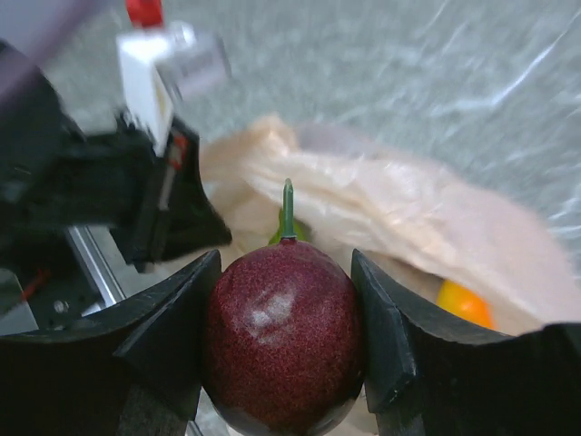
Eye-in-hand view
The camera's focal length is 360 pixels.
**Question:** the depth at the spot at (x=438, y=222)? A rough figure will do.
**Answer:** approx. 19 cm

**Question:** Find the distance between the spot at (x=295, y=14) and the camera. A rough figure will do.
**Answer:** approx. 46 cm

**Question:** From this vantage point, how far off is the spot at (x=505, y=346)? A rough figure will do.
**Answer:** approx. 4 cm

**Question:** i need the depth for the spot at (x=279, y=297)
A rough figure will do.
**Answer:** approx. 10 cm

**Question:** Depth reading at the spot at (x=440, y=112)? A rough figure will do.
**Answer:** approx. 39 cm

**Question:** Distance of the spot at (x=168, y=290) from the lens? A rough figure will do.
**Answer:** approx. 10 cm

